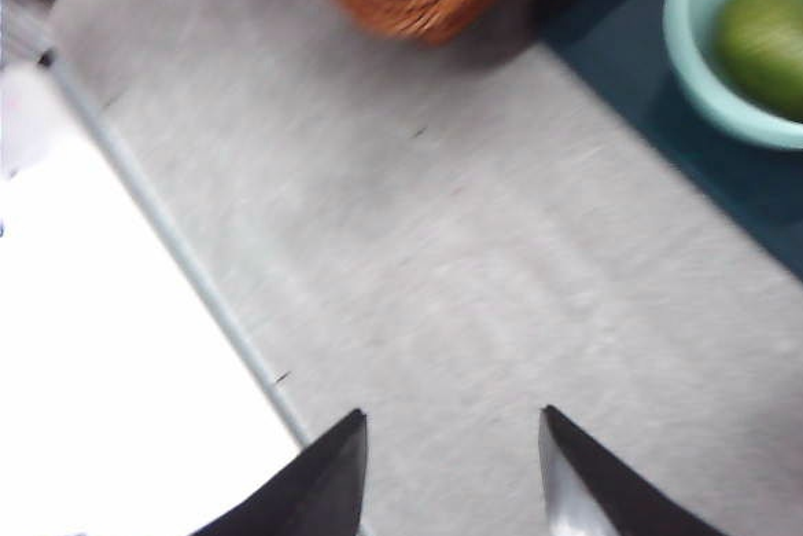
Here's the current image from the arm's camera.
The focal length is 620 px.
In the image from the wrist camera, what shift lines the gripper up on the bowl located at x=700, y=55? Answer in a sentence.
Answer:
Lining up the fingers on the bowl located at x=700, y=55 means moving them 4.9 inches right and 2.5 inches up.
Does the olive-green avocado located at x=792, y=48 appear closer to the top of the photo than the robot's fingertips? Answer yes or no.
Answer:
Yes.
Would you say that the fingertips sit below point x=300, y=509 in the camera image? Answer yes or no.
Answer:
No.
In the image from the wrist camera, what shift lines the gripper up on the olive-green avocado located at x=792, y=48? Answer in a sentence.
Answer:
Lining up the fingers on the olive-green avocado located at x=792, y=48 means moving them 6.0 inches right and 2.7 inches up.
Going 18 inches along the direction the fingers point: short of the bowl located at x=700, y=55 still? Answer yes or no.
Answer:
no
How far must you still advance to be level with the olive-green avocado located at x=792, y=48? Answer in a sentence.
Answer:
The approach depth from the fingertips to the olive-green avocado located at x=792, y=48 is about 7.5 inches.
